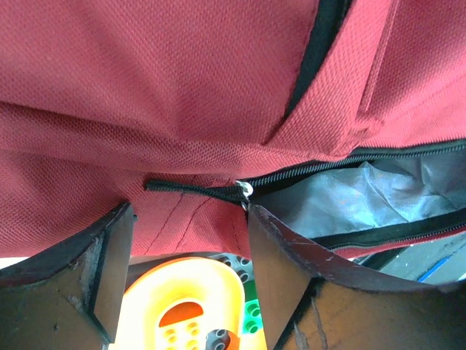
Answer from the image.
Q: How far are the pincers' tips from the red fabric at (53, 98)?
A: 7.9 centimeters
